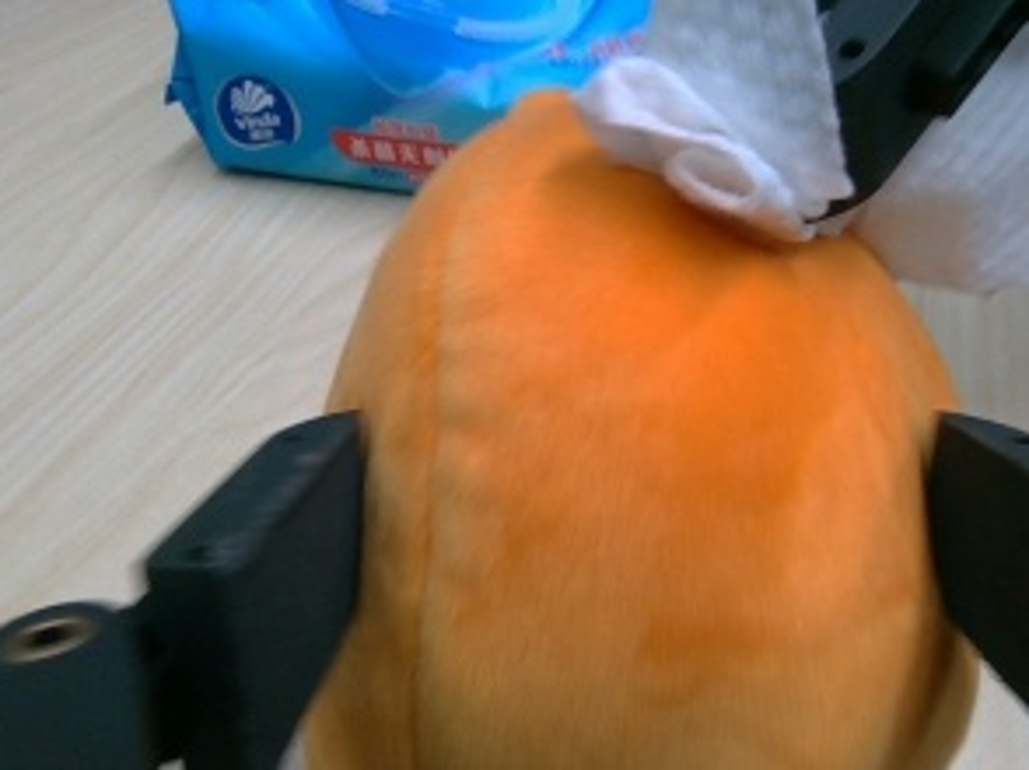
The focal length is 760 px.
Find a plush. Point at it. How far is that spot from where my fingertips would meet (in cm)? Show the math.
Where the fingertips would meet: at (642, 456), depth ≈ 11.4 cm
Plush: at (652, 649), depth ≈ 7.4 cm
Forward = object depth − fingertip depth = 7.4 − 11.4 = -4.0 cm
Right of the fingertips ≈ -0.2 cm
Down from the fingertips ≈ 1.6 cm
Straight-line distance = √(forward² + right² + down²) = √((-4.0)² + (-0.2)² + 1.6²) = 4.3 cm
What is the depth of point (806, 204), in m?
0.09
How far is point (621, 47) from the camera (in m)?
0.28
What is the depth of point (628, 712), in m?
0.07
